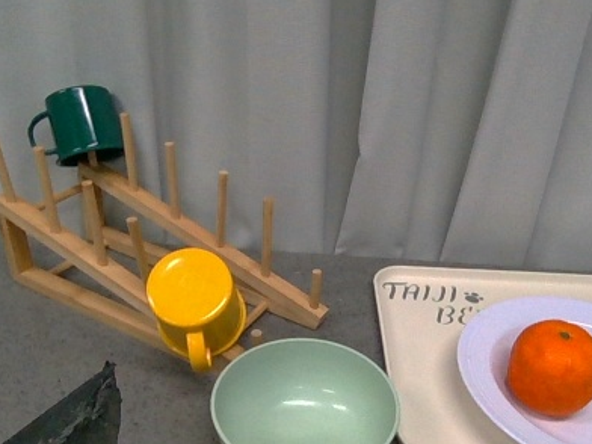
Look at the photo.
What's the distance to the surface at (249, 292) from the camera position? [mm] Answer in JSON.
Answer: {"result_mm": 611}
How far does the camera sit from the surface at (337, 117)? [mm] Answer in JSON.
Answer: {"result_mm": 657}
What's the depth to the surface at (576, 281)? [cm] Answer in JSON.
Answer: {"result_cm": 69.0}
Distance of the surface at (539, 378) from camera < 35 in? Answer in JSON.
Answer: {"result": true}
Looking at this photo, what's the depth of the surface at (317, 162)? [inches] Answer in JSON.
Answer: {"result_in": 26.1}
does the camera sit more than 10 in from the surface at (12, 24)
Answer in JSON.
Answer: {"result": true}
